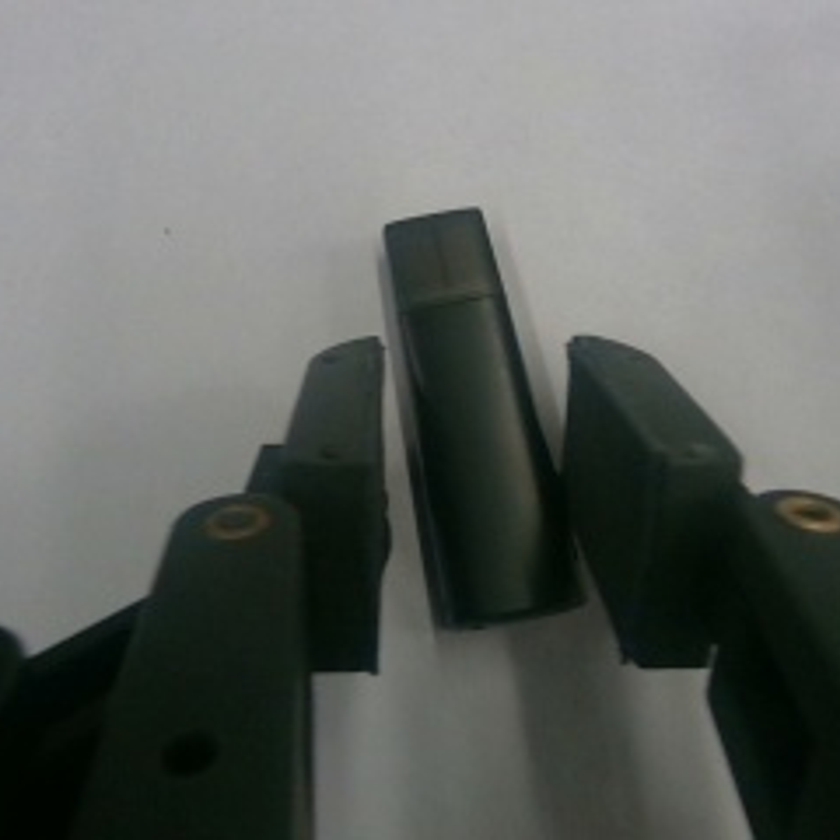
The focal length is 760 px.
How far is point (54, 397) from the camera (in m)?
0.118
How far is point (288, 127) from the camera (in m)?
0.132
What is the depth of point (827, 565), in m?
0.062
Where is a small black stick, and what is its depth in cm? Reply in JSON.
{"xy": [477, 435], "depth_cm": 9.6}
